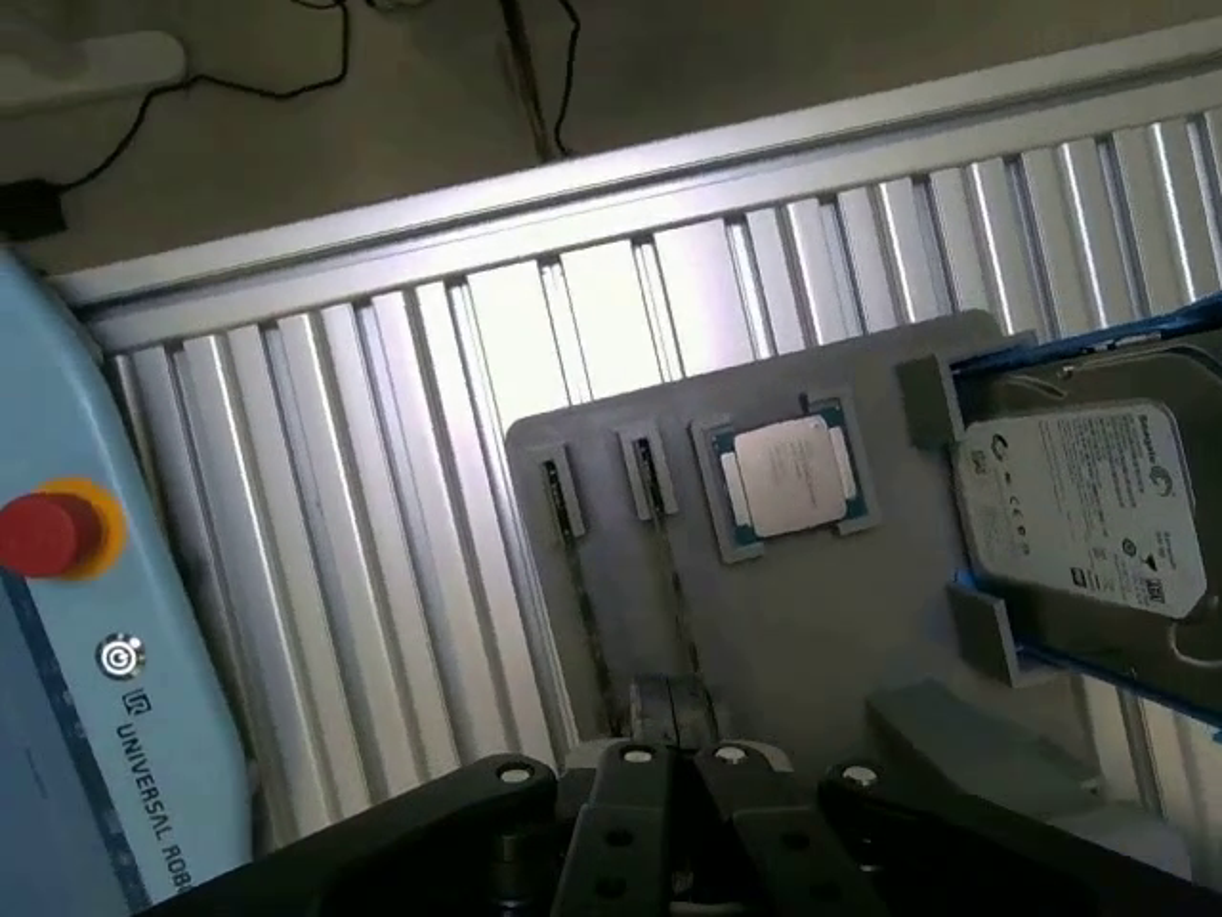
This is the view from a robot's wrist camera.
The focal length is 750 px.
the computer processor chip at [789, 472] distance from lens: 29.2 cm
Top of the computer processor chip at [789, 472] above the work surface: 2.2 cm
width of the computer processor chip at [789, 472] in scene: 3.9 cm
